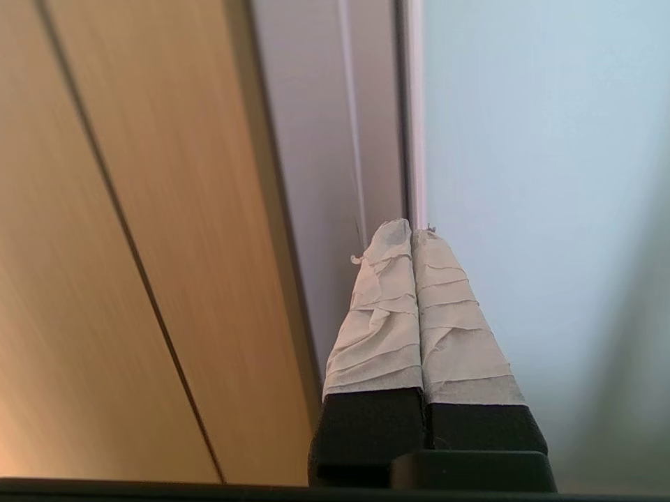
Input: What distance separates the surface at (575, 452) from the camera? A rough figure will do.
Output: 0.69 m from the camera.
Input: Tell me the distance between the camera and the surface at (271, 470). A rough figure will do.
Output: 0.65 m.
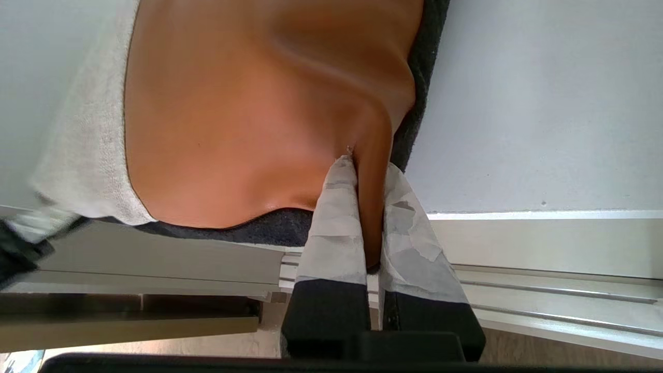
Input: What distance separates the surface at (474, 253) from the camera? A rough figure will do.
Output: 0.61 m from the camera.
Input: Tell me the distance between the camera and the surface at (640, 340). A rough figure will do.
Output: 0.47 m.
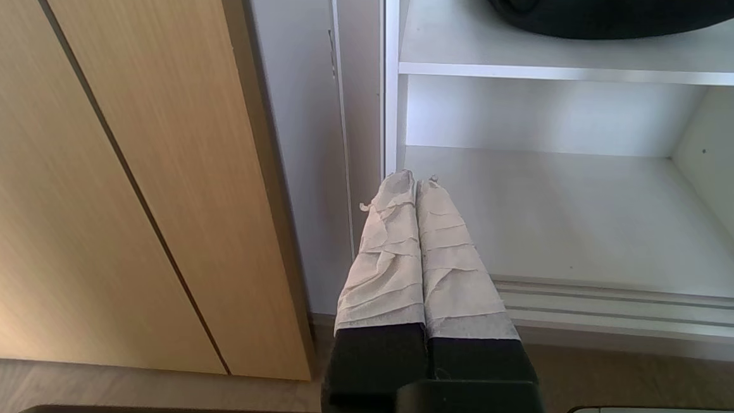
Input: What distance separates the surface at (279, 331) from the camera? A rough figure will do.
Output: 0.67 m from the camera.
Input: Tell me the distance between the camera and the surface at (219, 183). A rough figure will do.
Output: 0.47 m.
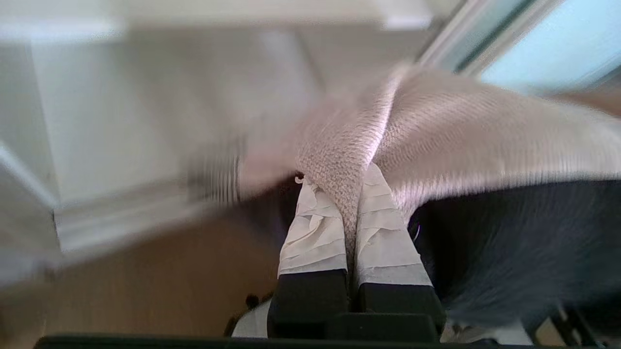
Input: What distance separates the surface at (167, 224) from the camera? A rough figure will do.
Output: 0.74 m from the camera.
Input: Tell me the distance between the camera and the surface at (460, 51). A rough figure will do.
Output: 0.62 m.
